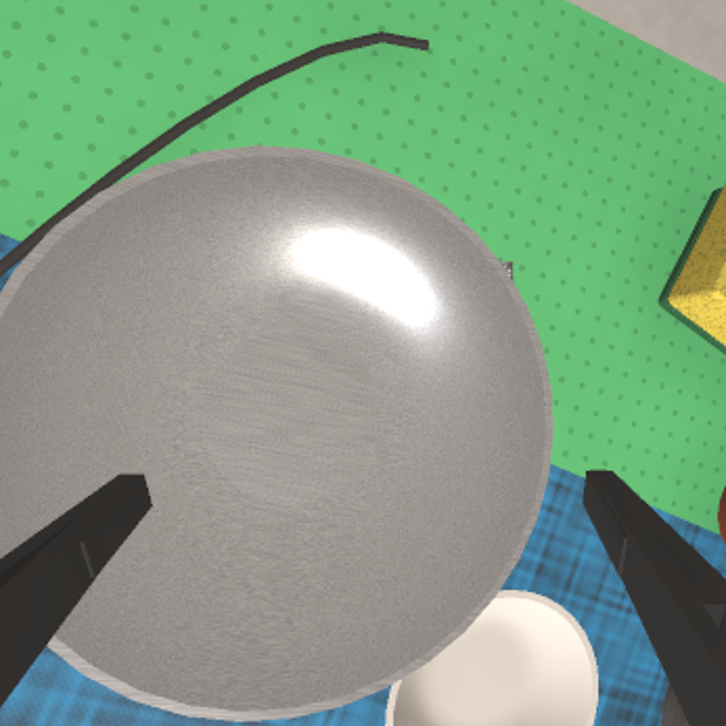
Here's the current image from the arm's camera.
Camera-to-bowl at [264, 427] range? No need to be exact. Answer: 20 centimetres
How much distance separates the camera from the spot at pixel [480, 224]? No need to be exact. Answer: 22 centimetres
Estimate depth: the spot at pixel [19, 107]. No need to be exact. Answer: 19 centimetres
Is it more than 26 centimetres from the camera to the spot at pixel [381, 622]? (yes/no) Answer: No
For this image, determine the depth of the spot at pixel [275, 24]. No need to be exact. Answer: 21 centimetres
